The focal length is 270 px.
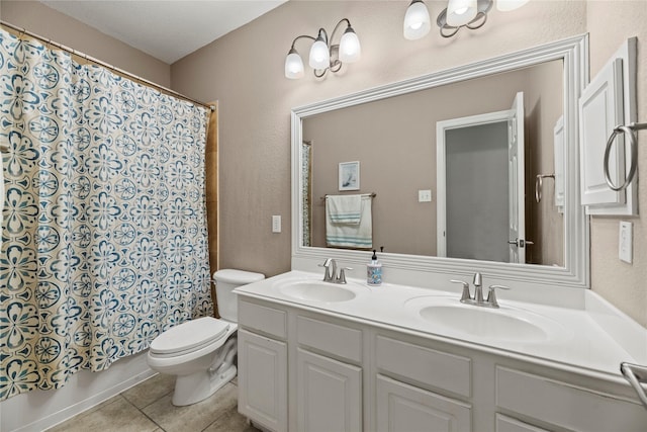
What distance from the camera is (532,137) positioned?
1.21 m

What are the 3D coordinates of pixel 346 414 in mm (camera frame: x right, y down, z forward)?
(91, 797, 1105)

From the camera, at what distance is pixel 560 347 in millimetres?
828

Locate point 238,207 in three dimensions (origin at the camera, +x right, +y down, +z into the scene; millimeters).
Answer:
(-682, -65, 2195)

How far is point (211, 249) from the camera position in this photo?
2350 millimetres

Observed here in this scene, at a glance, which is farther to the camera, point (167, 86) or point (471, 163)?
point (167, 86)

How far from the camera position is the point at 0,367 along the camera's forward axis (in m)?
1.33

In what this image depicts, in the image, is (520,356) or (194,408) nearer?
(520,356)

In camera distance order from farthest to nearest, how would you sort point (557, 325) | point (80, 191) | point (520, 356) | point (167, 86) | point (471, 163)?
point (167, 86), point (80, 191), point (471, 163), point (557, 325), point (520, 356)

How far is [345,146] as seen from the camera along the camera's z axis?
1.69m

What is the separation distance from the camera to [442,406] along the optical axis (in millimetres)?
919

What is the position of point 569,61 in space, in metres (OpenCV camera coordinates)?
(1.01, -0.63, 1.12)

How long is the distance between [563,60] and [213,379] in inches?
100

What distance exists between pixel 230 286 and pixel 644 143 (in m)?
2.15

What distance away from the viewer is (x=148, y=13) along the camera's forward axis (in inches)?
79.2

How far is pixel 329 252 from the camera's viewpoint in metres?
1.74

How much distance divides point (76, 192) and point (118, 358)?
1.05 meters

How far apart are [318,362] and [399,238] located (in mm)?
753

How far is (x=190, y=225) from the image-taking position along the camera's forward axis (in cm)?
217

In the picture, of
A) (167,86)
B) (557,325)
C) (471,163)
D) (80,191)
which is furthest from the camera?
(167,86)

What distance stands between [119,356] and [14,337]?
1.71ft

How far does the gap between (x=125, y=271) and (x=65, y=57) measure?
1.26 m

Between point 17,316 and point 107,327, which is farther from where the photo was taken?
point 107,327
